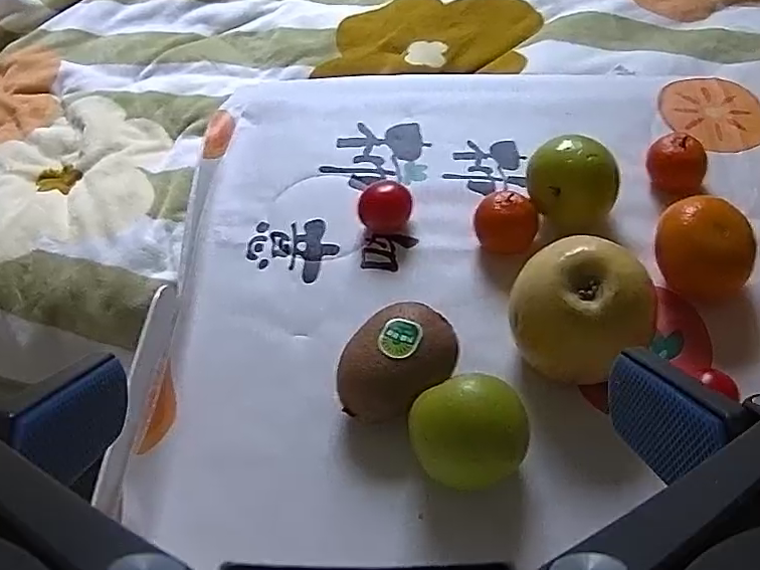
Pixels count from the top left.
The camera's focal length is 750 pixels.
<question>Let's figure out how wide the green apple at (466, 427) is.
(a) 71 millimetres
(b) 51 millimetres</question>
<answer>(b)</answer>
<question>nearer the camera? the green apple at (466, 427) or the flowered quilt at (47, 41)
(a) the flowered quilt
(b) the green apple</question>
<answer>(b)</answer>
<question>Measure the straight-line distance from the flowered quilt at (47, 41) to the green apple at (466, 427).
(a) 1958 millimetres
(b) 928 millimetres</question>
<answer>(b)</answer>
